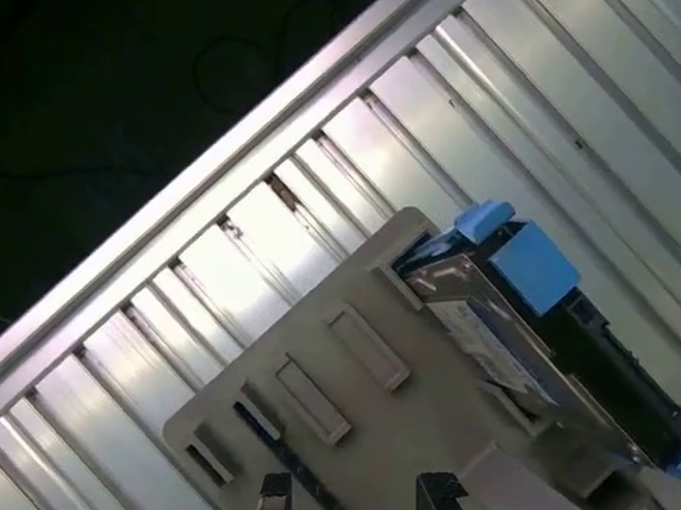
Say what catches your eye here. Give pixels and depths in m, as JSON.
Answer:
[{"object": "disk", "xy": [499, 348], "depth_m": 0.242}]

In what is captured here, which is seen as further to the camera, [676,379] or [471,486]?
[676,379]

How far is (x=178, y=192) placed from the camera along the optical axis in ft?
1.12

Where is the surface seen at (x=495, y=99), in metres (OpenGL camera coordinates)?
(0.098, 0.098, -0.360)

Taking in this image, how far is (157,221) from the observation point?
0.34 m

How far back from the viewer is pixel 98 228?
1.17 meters

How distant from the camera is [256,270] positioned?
0.34m

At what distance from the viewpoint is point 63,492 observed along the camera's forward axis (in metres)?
0.33

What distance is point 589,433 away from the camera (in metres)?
0.22

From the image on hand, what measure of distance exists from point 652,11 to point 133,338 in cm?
38.8

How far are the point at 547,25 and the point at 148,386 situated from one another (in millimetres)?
340

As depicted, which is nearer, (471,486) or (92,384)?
(471,486)

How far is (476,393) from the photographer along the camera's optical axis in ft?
1.09

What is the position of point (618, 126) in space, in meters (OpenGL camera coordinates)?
(0.176, 0.081, -0.360)

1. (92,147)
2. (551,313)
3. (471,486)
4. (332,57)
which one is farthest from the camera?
(92,147)

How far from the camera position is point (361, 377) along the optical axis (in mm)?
330

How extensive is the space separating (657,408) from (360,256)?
0.18 m

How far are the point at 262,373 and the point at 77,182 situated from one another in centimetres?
101.1
